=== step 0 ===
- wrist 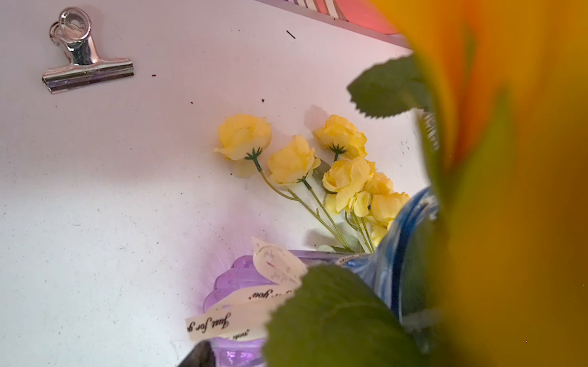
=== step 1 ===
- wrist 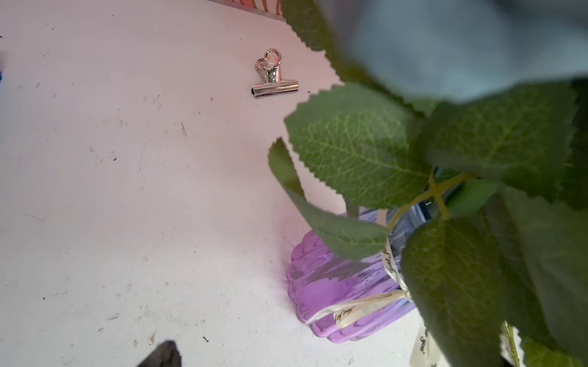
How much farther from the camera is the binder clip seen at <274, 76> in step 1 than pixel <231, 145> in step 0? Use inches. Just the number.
4
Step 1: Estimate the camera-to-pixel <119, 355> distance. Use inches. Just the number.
10
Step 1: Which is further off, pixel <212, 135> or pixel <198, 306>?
pixel <212, 135>
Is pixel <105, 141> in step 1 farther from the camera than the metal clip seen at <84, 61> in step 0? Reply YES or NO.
YES
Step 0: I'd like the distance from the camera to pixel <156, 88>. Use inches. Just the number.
12
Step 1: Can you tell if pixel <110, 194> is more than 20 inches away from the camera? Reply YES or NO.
NO
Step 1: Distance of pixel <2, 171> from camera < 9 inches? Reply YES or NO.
NO
